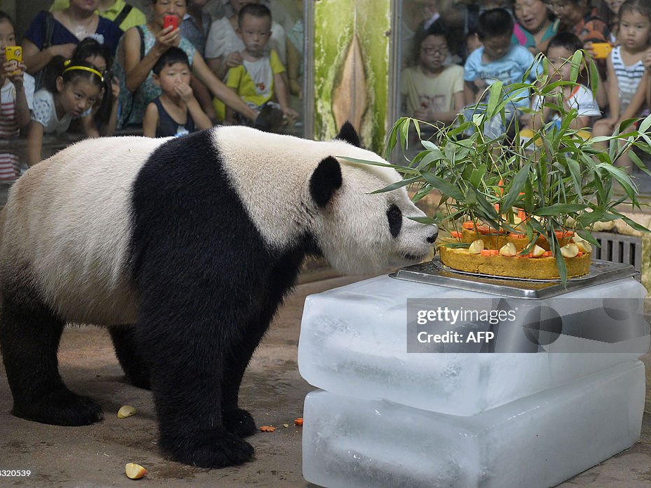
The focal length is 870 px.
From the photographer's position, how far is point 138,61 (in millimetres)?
6256

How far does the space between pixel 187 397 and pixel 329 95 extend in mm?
4740

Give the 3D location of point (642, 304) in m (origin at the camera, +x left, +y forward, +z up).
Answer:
(-1.35, 3.68, -0.26)

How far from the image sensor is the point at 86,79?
5.93 meters

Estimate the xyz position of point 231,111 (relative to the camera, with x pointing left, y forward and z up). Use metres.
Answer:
(0.76, 7.00, 1.07)

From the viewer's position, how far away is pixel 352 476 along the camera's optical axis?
10.5 feet

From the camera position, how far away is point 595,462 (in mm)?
3500

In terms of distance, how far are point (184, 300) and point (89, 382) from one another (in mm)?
1563

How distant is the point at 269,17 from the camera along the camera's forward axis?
7159mm

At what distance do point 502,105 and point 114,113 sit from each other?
11.6 feet

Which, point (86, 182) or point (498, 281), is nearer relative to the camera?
point (498, 281)

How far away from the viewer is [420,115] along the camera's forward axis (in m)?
7.71

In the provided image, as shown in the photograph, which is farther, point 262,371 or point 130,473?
point 262,371

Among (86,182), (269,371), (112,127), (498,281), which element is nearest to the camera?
(498,281)

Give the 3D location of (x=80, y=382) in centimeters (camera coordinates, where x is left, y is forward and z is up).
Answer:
(132, 470, -75)

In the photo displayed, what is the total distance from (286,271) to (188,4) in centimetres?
347

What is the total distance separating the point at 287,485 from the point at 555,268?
132 cm

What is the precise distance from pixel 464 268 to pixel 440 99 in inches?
174

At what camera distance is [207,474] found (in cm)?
343

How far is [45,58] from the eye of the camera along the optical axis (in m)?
5.69

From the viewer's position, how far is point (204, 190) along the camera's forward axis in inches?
138

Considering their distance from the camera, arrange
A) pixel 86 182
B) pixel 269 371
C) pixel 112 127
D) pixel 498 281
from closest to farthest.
pixel 498 281, pixel 86 182, pixel 269 371, pixel 112 127

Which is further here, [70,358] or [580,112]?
[580,112]
